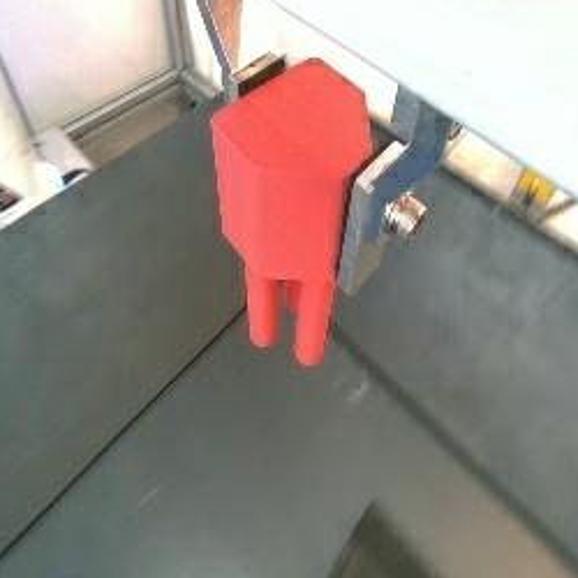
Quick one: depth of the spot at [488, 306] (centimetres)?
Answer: 42.1 centimetres
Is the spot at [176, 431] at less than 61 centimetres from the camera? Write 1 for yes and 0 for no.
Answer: 1
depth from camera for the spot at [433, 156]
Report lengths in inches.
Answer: 3.7 inches
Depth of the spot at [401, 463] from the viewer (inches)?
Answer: 16.8 inches
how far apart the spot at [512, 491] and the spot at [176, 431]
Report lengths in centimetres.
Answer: 38.6 centimetres
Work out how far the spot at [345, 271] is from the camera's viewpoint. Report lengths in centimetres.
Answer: 13.5 centimetres
